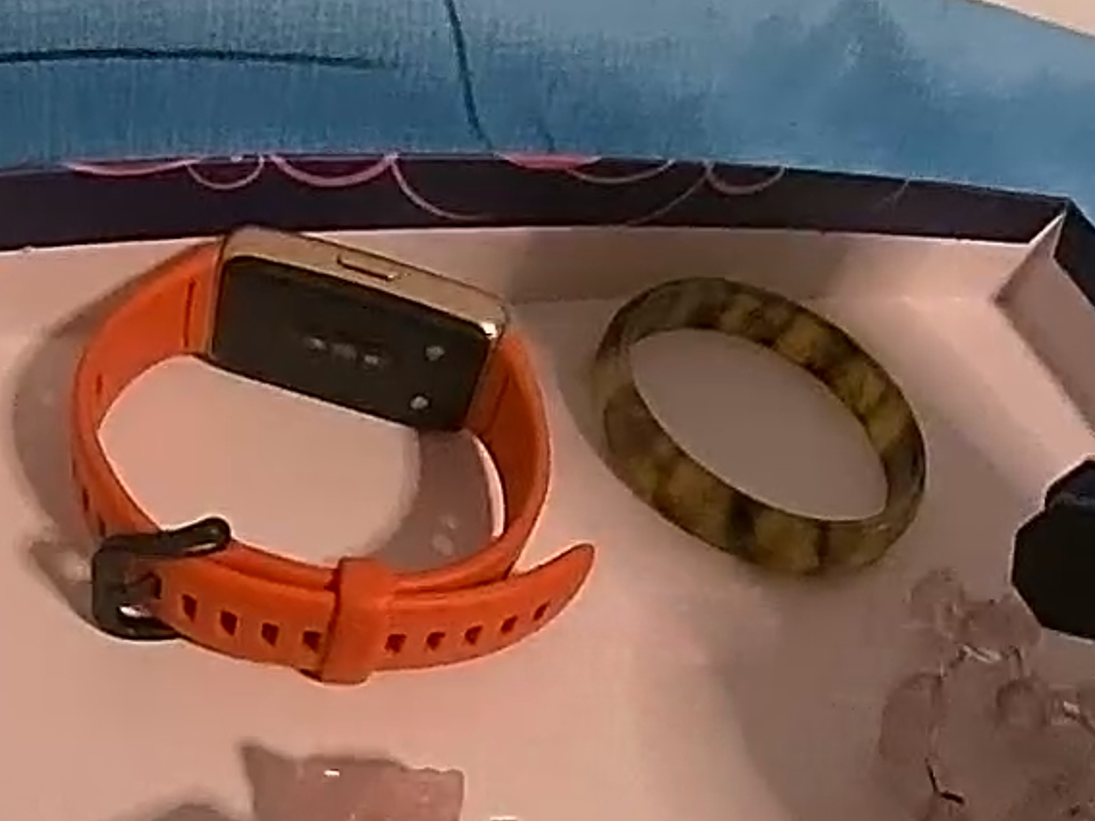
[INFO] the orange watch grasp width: 6.3 cm
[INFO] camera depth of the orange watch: 16.8 cm
